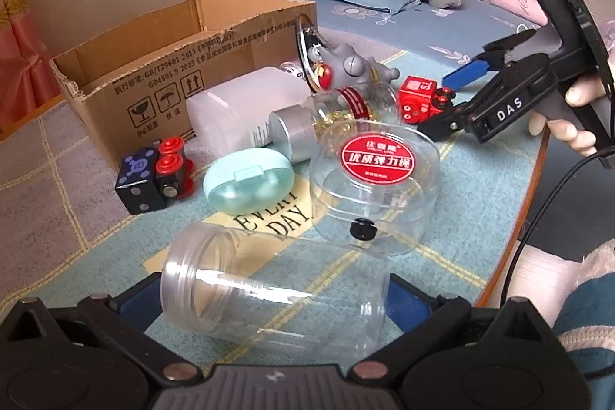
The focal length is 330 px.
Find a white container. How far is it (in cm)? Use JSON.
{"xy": [229, 115], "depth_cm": 21.7}
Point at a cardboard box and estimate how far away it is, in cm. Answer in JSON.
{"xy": [130, 80], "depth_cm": 20.4}
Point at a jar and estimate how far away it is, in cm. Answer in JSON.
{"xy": [296, 127], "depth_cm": 20.4}
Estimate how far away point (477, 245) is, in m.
0.169
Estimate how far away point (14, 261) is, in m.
0.189
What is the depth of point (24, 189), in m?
0.248
